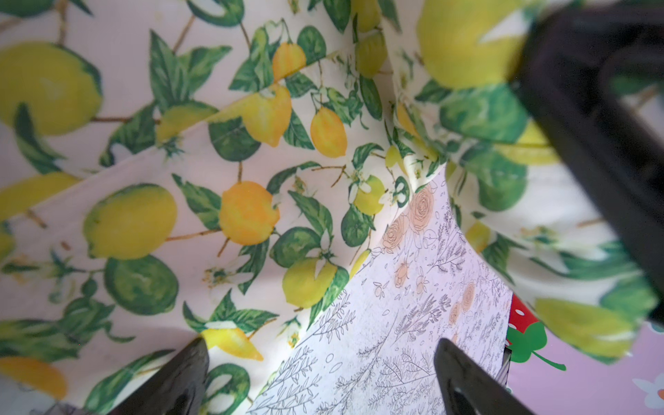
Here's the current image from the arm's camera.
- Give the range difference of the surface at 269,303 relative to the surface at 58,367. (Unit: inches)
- 1.5in
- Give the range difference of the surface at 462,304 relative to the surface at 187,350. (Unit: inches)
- 8.0in
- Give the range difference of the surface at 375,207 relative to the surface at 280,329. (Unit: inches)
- 1.1in
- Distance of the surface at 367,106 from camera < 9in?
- yes
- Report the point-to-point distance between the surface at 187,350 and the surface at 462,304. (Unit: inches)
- 12.0in
